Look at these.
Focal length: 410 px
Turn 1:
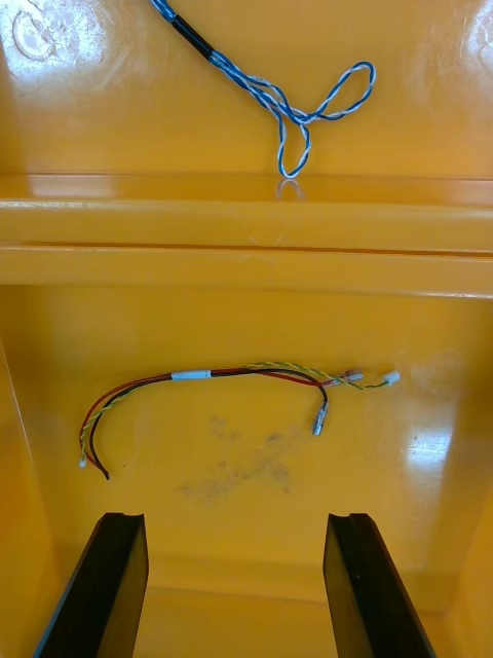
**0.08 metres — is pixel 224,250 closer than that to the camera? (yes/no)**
No

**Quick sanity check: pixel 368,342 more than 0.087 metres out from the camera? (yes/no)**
Yes

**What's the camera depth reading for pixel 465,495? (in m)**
0.254 metres

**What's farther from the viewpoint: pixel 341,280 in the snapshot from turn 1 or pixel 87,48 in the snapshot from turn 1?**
Pixel 87,48 in the snapshot from turn 1

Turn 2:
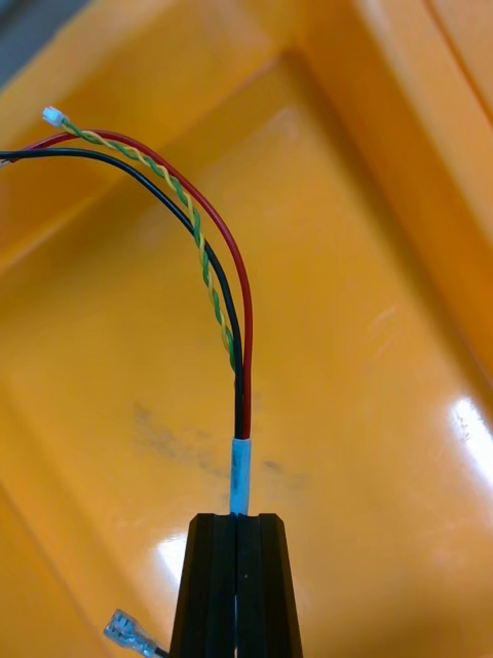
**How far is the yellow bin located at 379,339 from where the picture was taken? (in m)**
0.185 metres

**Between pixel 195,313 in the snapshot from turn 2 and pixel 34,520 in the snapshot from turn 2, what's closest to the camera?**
Pixel 195,313 in the snapshot from turn 2

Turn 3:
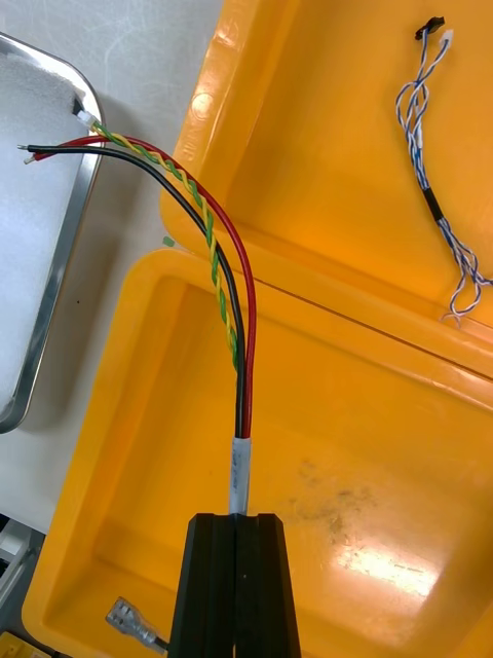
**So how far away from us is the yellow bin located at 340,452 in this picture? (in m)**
0.288 metres

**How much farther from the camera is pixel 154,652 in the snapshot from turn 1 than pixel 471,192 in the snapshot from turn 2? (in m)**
0.168 metres

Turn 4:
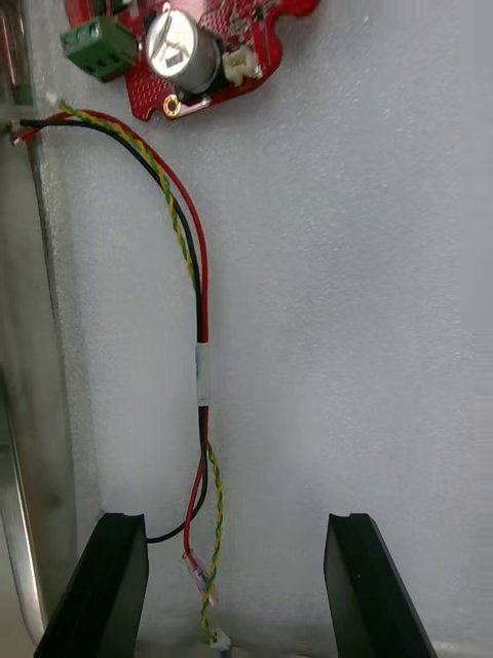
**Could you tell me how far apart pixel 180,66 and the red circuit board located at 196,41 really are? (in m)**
0.007 metres

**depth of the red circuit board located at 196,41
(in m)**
0.101 metres

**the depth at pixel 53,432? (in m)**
0.158 metres

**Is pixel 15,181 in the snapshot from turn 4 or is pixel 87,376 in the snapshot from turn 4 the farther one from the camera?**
Pixel 87,376 in the snapshot from turn 4

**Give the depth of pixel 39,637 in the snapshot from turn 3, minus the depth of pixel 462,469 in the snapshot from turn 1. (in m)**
0.043 metres

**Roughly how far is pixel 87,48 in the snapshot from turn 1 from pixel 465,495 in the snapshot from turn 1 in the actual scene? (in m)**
0.318 metres

